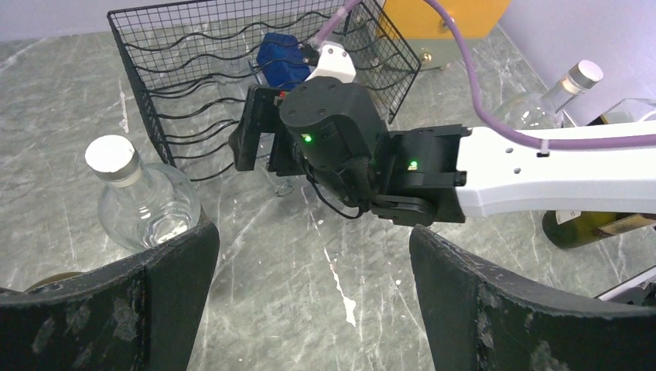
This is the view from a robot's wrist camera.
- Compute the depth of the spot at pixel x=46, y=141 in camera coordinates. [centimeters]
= 47.9
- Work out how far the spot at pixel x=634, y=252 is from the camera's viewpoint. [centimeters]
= 57.8
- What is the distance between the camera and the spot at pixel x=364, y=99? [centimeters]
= 25.7
